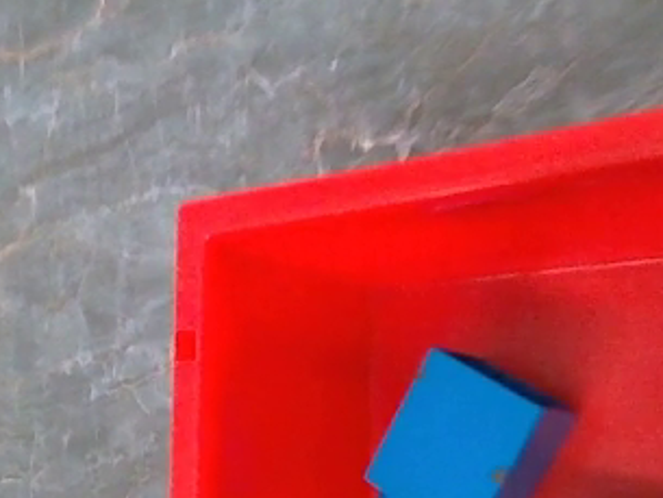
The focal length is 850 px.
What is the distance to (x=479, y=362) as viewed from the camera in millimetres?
233

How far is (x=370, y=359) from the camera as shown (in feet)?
0.833

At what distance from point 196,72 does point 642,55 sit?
0.514ft

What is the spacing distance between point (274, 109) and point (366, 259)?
0.097 meters

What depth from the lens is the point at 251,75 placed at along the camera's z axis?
0.304m

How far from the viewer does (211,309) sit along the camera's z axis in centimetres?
19.5

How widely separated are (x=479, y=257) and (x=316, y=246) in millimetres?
43

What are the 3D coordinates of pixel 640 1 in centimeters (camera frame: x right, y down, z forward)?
(8.1, -6.5, 23.8)

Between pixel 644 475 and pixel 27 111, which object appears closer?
pixel 644 475

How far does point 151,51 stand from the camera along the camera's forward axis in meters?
0.334

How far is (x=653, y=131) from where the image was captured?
0.495 ft

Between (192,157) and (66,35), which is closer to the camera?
(192,157)

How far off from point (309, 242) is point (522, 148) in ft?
0.186

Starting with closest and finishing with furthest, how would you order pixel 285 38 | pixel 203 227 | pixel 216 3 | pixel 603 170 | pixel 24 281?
pixel 603 170
pixel 203 227
pixel 285 38
pixel 216 3
pixel 24 281

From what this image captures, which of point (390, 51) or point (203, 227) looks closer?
point (203, 227)

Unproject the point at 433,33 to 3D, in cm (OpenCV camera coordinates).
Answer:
(3.0, -6.5, 26.9)

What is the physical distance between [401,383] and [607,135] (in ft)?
0.374

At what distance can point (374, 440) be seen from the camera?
0.249 metres

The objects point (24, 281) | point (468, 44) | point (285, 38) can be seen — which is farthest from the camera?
point (24, 281)

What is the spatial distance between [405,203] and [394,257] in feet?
0.146

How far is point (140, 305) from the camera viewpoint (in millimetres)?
312

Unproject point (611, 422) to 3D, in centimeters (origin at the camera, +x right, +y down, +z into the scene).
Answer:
(7.0, 4.4, 21.6)

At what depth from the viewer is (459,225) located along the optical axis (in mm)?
184
